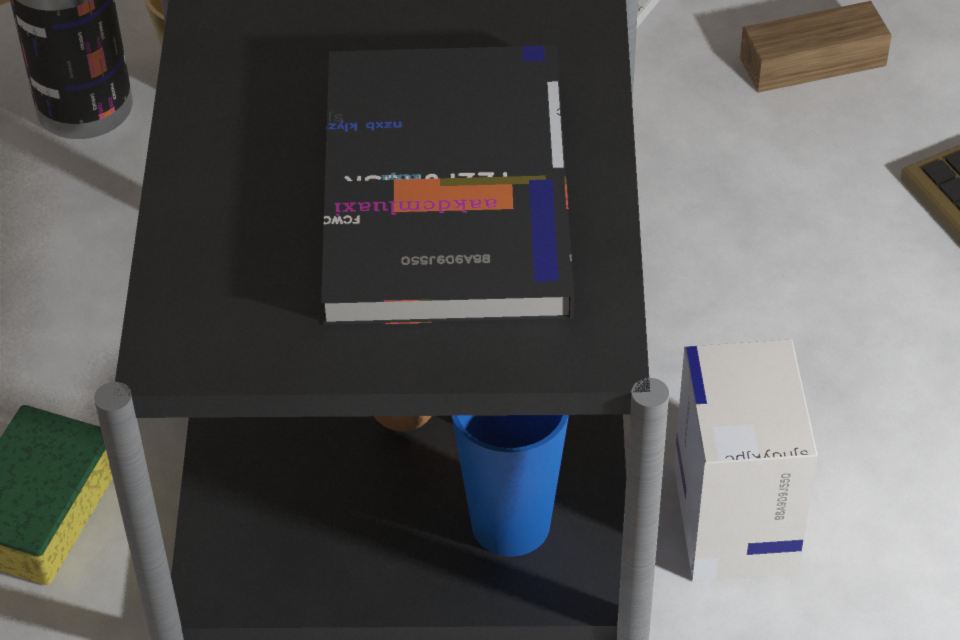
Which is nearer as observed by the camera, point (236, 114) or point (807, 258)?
point (236, 114)

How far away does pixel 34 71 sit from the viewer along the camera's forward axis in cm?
150.9

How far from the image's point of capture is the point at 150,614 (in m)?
1.24

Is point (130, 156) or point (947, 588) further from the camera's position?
point (130, 156)

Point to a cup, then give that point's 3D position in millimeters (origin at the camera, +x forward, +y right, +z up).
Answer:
(510,477), at (1219, 17, -87)

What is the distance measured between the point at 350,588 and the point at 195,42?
32.8cm

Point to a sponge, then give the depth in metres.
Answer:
(47, 489), 1.303 metres

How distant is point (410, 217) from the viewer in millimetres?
1151

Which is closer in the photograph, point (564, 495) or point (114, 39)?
point (564, 495)

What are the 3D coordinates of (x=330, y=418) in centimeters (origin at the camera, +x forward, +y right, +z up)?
(135.9, -9.2, -6.1)

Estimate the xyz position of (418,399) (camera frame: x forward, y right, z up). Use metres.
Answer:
(1.101, -0.031, -0.040)

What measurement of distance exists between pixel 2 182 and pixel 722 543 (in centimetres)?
57.6

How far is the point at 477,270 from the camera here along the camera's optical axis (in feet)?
3.70

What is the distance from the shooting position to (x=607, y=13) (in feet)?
4.20

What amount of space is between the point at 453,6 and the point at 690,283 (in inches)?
10.85

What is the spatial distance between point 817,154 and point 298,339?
53.4 centimetres

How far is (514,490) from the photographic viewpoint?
4.035 ft

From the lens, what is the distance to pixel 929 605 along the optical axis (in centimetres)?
128.5

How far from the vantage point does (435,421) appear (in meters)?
1.36
